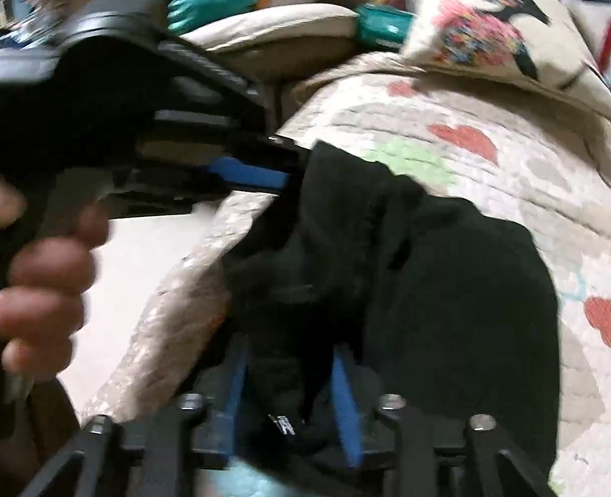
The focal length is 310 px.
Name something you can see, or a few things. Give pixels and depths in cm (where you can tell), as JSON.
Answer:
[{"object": "black pants", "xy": [464, 287]}, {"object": "heart-patterned quilt", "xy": [540, 166], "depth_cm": 31.1}, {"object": "printed pillow", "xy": [490, 26]}]

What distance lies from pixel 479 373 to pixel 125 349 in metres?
0.626

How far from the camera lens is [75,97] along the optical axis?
69 mm

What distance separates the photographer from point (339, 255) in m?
0.150

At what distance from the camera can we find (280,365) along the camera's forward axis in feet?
0.453

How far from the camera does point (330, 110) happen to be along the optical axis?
0.373 m

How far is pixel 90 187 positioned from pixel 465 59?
460 millimetres

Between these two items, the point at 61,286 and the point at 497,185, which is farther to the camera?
the point at 497,185

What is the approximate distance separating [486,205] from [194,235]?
63.9 centimetres

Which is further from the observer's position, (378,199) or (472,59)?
(472,59)

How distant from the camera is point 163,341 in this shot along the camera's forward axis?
199mm

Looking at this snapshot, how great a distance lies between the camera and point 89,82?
7.0cm

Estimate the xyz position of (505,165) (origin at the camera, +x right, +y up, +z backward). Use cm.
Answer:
(24.2, 10.2, -30.6)

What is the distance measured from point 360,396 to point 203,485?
11.9cm

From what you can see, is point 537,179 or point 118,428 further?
point 537,179

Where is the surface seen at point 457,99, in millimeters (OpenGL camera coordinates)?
(221, 214, -369)

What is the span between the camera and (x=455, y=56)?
13.25 inches

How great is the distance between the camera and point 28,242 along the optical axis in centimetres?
7.2
